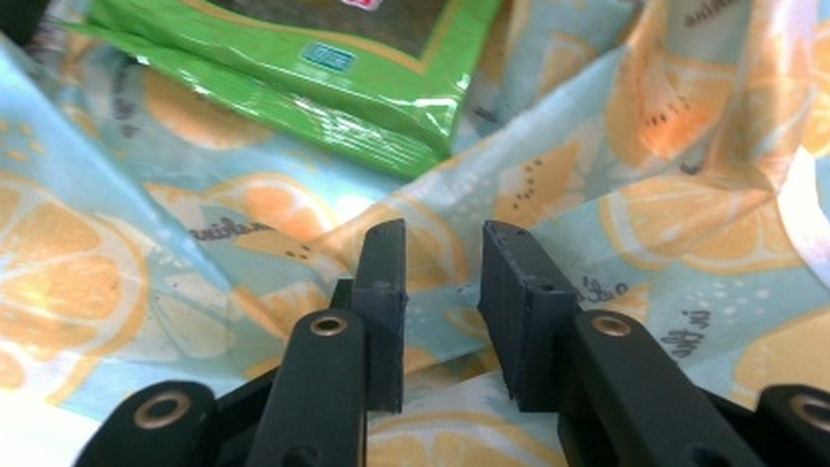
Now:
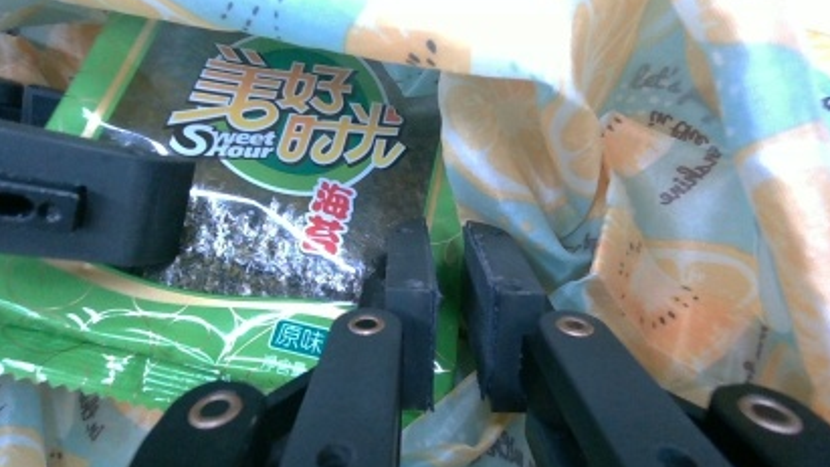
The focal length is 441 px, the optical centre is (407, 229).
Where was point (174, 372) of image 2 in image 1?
[222, 74]
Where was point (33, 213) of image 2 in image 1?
moved
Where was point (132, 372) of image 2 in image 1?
[181, 63]
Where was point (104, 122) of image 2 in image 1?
out of view
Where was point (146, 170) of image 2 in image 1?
moved
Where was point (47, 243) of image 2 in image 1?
moved
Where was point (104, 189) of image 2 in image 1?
out of view
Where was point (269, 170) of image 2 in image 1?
out of view
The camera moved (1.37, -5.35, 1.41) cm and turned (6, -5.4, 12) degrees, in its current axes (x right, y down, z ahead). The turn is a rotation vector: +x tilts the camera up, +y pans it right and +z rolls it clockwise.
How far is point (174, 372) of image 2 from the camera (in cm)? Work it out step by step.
Match in image 1: (222, 74)
Lens distortion: small
Corrected for the turn = (222, 74) rotated by (-6, 5.4, -12) degrees = (251, 163)
Disparity in y = 163 − 372 = -209 px
Pixels from centre = 163 − 229 = -66 px
Depth = (focal length × move down − pixels from centre × move ahead) ÷ disparity = (441 × (-5.35) − (-66) × 1.41) ÷ (-209) = (-2359.35 − (-93.06)) ÷ (-209) = -2266.29 ÷ (-209) = 10.8 cm
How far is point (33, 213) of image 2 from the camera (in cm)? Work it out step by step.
Match in image 1: it moved, so can't triangulate
Estimated depth ≈ 6.4 cm
